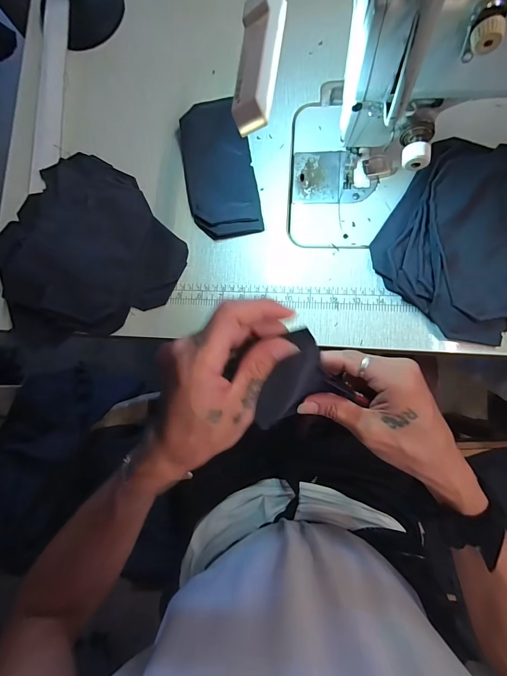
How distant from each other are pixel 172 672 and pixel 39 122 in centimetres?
60.5

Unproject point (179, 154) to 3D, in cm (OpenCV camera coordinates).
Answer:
(-9.5, -23.5, 42.0)

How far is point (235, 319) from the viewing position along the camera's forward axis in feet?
0.661

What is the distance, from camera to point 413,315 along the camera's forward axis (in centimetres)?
35.7

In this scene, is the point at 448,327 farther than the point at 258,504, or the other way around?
the point at 258,504

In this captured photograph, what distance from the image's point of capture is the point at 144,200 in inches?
15.72

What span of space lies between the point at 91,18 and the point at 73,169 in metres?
0.220

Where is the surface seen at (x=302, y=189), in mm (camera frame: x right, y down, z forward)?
(58, -176, 388)

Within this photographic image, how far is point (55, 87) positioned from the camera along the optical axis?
0.441 metres

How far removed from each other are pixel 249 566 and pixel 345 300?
12.15 inches

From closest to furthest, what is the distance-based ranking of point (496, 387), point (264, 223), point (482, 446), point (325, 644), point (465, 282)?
1. point (325, 644)
2. point (465, 282)
3. point (264, 223)
4. point (496, 387)
5. point (482, 446)

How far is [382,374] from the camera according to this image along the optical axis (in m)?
0.261

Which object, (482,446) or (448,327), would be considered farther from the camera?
(482,446)

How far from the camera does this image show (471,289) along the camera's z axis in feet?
1.102

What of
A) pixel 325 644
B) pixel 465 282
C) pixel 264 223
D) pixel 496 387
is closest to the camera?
pixel 325 644

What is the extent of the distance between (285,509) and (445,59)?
50.4 cm

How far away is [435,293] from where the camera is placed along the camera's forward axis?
33.8 centimetres

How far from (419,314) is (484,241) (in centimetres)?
9.8

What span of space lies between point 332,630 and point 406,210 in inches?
15.75

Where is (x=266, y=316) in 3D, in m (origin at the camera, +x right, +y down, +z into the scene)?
(0.009, -0.014, 0.212)

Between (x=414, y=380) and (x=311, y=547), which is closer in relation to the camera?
(x=414, y=380)

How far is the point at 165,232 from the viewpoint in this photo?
395mm

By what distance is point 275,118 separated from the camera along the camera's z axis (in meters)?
0.405
